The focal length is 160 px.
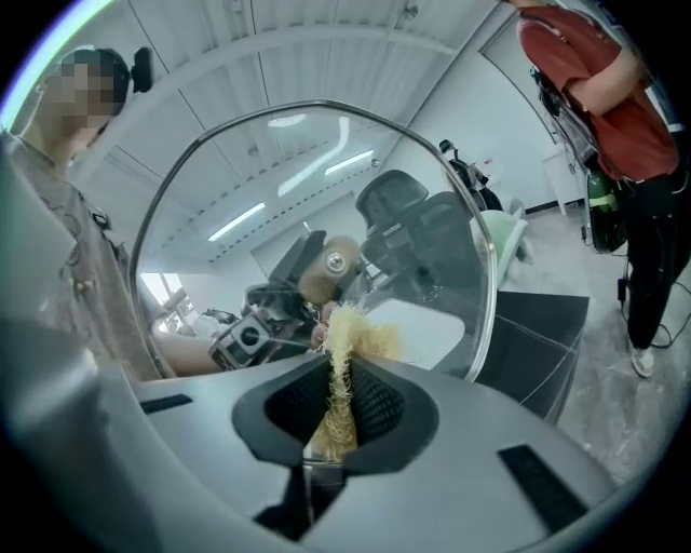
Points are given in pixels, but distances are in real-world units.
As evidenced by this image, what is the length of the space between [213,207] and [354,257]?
320.0cm

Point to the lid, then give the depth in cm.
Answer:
(432,215), 51.5 cm

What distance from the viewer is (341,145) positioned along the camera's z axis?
8.425ft

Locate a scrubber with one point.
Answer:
(347, 344)

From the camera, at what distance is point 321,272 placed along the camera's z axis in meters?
0.132

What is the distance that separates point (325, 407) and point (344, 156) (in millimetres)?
3935

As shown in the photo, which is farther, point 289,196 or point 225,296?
point 225,296

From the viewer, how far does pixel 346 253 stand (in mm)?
138

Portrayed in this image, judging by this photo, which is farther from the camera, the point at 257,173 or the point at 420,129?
the point at 420,129

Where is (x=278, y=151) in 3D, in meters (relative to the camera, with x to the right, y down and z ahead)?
(-0.999, -1.838, 2.047)

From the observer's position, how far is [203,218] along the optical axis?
86.51 inches

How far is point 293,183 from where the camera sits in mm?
3074

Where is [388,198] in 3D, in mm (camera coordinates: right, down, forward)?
(176, -295, 601)

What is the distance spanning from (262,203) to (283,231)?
1618 mm

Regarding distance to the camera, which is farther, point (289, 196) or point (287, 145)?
point (289, 196)

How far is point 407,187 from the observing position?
1.838ft

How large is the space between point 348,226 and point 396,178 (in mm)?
3829

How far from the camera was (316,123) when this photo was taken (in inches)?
74.99

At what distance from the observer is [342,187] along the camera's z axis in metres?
4.214
